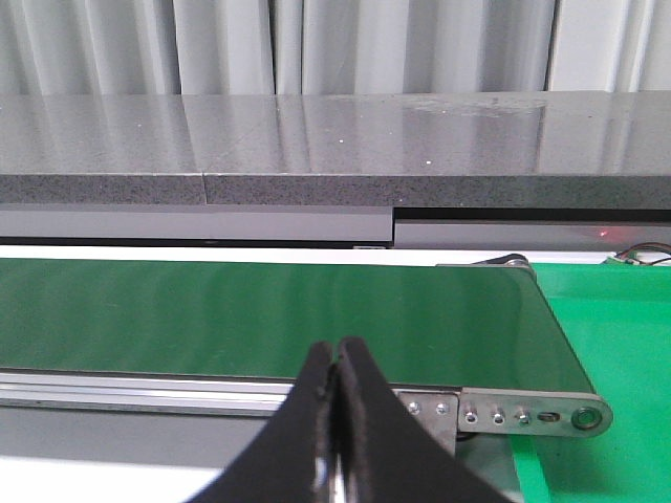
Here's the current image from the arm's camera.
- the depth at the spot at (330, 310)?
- Depth: 37.1 centimetres.
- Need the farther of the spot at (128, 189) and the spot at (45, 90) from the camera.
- Probably the spot at (45, 90).
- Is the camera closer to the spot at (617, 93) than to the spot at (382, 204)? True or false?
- false
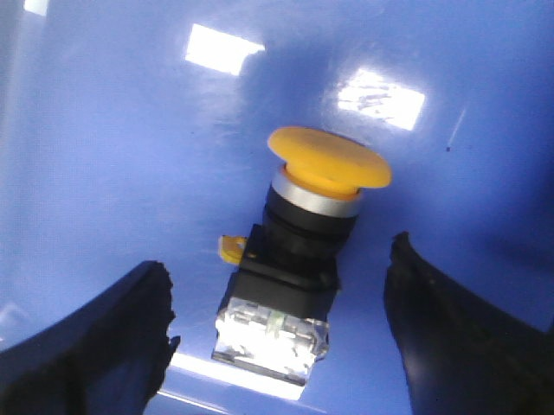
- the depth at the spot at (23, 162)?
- Depth: 15.8 centimetres.
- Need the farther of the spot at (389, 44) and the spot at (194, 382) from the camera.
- Probably the spot at (194, 382).
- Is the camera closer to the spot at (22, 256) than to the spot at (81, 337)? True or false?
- false
